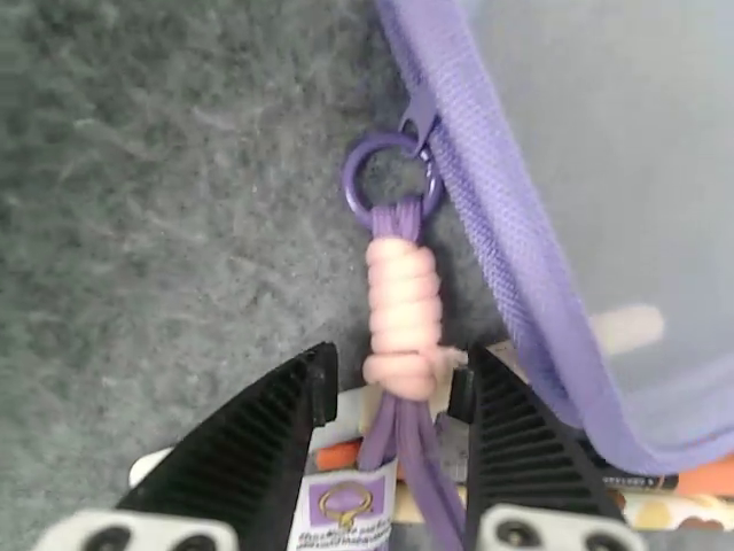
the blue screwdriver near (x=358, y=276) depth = Not in this picture.
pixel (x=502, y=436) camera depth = 3.9 inches.
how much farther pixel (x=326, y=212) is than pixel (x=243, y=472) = 1.7 inches.
